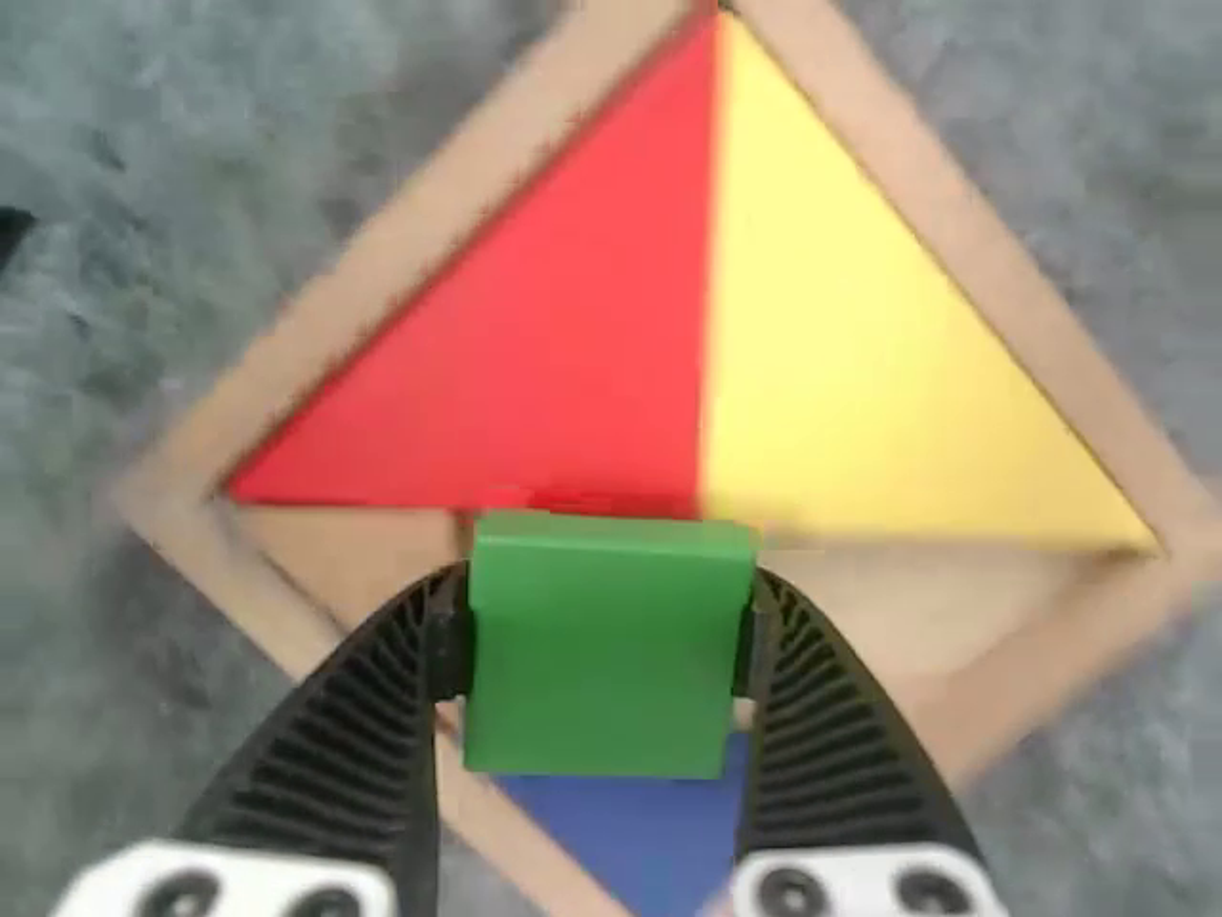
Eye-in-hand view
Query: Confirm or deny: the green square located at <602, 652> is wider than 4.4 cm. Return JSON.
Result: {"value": false}
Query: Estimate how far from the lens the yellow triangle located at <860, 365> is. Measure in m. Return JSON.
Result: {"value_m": 0.127}
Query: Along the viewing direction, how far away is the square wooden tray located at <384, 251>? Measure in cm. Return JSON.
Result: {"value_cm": 12.3}
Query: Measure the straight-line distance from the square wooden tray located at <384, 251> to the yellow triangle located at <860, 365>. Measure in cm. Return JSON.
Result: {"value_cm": 7.1}
